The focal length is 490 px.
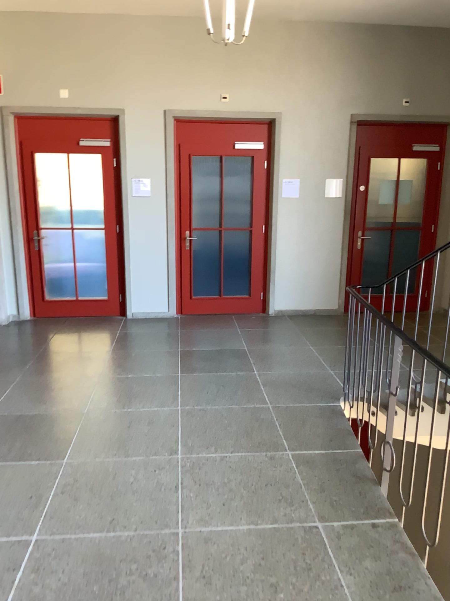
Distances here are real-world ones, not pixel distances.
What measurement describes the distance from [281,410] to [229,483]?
101cm

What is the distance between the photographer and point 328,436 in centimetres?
329

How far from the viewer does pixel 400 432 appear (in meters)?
2.46

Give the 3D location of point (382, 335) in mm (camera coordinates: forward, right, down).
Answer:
(3016, 963, 255)

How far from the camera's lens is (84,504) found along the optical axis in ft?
8.46

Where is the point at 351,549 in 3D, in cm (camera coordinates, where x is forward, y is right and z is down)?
(229, 59, 118)

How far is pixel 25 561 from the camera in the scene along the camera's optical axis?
2188mm

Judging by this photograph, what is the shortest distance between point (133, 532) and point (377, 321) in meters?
1.84

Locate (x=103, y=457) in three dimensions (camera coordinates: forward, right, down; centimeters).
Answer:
(302, -74, 100)

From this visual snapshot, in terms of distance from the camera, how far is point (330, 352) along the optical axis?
4.97 meters

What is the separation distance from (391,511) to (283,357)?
7.73 ft

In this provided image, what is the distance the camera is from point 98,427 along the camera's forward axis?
3398 mm

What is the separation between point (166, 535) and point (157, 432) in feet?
3.37

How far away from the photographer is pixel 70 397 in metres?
3.88

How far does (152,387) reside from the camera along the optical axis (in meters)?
4.09

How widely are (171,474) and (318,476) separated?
85 centimetres

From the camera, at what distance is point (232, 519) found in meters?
2.48
